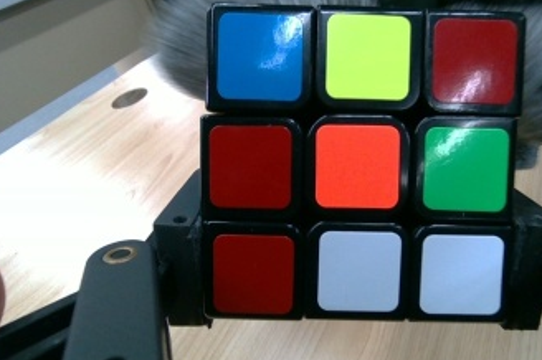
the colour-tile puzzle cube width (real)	6.2 cm
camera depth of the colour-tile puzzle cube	7.0 cm
